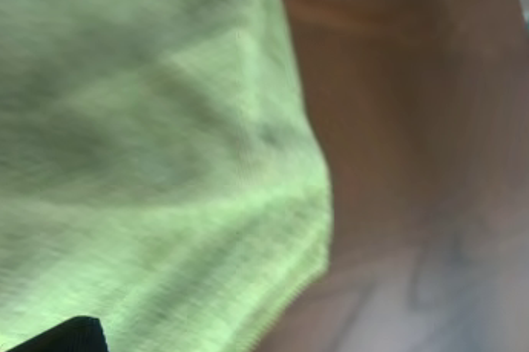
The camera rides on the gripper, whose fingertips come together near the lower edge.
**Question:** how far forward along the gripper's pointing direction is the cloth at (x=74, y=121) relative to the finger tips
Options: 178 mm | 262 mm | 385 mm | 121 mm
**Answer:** 121 mm

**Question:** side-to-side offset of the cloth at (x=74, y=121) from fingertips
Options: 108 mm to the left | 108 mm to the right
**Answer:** 108 mm to the left

